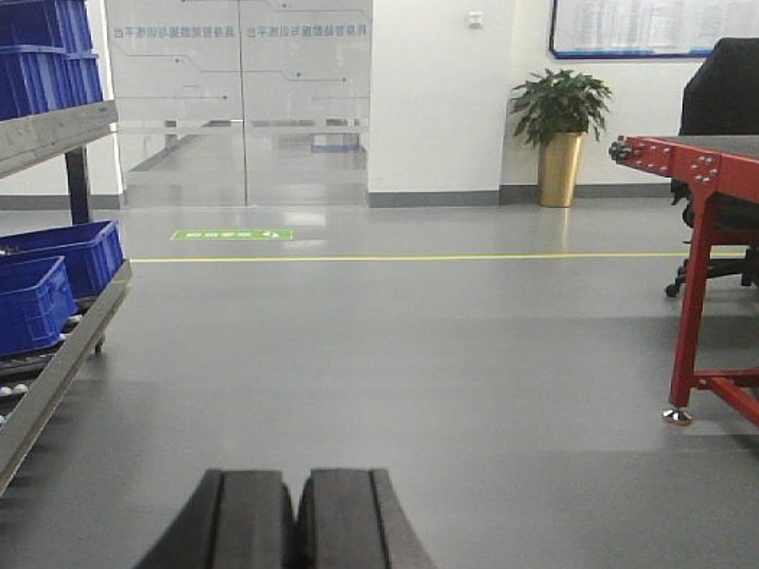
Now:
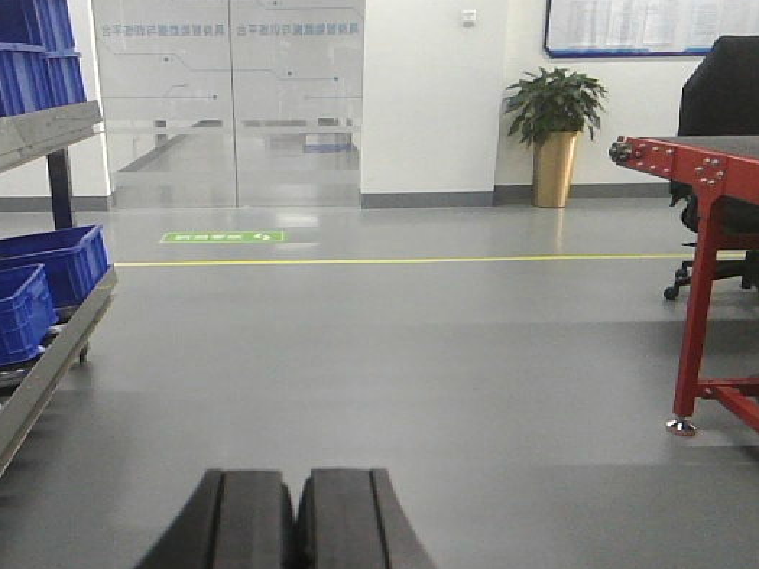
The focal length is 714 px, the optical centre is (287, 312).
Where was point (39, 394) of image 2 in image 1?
[62, 379]
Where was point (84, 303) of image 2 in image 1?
[101, 295]
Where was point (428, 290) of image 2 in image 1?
[434, 287]
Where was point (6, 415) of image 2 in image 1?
[32, 396]
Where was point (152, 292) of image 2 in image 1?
[164, 287]
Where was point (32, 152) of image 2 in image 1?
[55, 149]
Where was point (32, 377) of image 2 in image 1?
[55, 362]
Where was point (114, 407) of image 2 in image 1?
[130, 396]
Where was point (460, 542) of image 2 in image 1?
[461, 521]
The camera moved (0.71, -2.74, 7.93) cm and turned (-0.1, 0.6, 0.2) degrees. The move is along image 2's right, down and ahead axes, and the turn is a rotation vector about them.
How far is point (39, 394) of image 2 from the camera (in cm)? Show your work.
Same point in image 1: (62, 379)
Lens distortion: small
Corrected for the turn = (62, 379) rotated by (0.1, -0.6, -0.2) degrees = (54, 379)
Disparity in x = 54 - 39 = 15 px
Pixels from centre = 54 - 287 = -233 px
Depth = (focal length * move right - pixels from centre * move ahead) / disparity = (714 * 0.71 - (-233) * 7.93) / 15 = (506.94 - (-1847.69)) / 15 = 2354.63 / 15 = 157.0 cm
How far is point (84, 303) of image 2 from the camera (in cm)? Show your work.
Same point in image 1: (101, 295)
Lens distortion: small
Corrected for the turn = (101, 295) rotated by (0.1, -0.6, -0.2) degrees = (93, 294)
Disparity in x = 93 - 84 = 9 px, too small to triangulate
Depth by eye: about 201.5 cm
